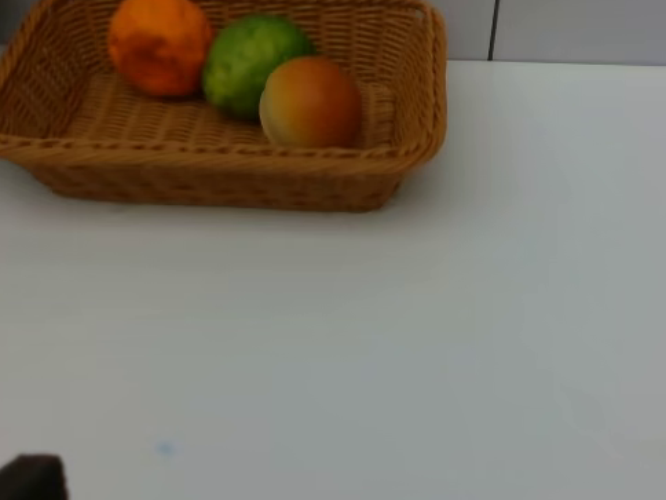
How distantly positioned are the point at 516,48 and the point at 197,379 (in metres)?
0.387

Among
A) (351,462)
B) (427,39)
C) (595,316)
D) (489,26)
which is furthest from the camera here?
(489,26)

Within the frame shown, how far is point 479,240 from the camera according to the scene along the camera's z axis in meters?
0.538

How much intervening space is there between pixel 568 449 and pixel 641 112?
1.027ft

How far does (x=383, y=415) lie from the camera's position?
44.4cm

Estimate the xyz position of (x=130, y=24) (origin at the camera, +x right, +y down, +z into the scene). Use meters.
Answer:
(-0.137, -0.152, 0.575)

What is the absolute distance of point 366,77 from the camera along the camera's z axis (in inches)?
25.71

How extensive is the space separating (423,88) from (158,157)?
0.184m

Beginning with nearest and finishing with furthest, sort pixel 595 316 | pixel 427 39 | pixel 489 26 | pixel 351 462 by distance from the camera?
pixel 351 462, pixel 595 316, pixel 427 39, pixel 489 26

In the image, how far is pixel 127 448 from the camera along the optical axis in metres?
0.435

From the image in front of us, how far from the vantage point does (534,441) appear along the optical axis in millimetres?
431

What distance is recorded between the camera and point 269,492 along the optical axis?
0.414 metres

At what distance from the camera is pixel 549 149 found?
60.3 centimetres

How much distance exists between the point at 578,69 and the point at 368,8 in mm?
181

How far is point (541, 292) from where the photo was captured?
0.505 meters

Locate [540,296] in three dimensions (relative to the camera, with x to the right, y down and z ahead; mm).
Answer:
(126, 29, 502)

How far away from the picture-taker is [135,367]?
47.2cm

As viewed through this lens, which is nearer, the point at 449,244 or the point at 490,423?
the point at 490,423

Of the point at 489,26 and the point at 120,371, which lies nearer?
the point at 120,371

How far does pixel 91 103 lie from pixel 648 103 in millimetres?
423

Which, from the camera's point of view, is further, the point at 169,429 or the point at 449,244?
the point at 449,244

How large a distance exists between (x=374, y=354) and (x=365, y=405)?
0.117 ft

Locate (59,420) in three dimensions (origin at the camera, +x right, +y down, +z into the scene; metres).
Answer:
(-0.145, 0.091, 0.448)
